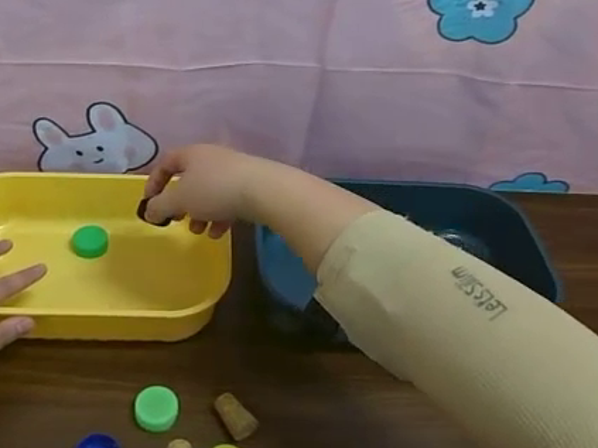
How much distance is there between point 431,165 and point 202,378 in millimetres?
334

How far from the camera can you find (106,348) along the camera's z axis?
562 millimetres

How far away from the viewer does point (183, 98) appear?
621mm

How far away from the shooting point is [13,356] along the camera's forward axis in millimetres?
540

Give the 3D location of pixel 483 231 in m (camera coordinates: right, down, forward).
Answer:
(0.165, 0.005, 0.662)

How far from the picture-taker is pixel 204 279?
2.112 feet

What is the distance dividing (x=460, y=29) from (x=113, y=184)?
0.357 m

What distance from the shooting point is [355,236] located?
1.297 ft

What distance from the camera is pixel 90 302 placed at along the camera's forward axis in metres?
0.600

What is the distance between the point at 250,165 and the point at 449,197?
0.271 meters

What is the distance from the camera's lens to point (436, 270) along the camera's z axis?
1.228 feet

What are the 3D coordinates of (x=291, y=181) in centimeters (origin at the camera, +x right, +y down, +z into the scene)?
(-0.5, -3.1, 44.0)

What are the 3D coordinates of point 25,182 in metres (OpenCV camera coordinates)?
(-0.260, -0.042, 0.618)

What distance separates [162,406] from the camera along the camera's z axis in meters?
0.519

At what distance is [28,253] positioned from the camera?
0.599m
